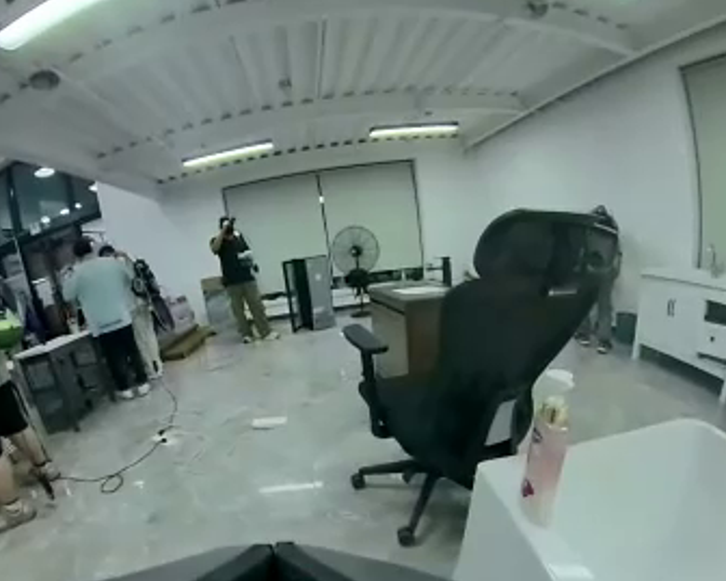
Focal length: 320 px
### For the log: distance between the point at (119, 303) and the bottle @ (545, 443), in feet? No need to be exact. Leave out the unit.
11

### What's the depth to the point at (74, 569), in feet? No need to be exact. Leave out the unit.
2

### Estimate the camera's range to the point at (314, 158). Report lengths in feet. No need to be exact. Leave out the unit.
19

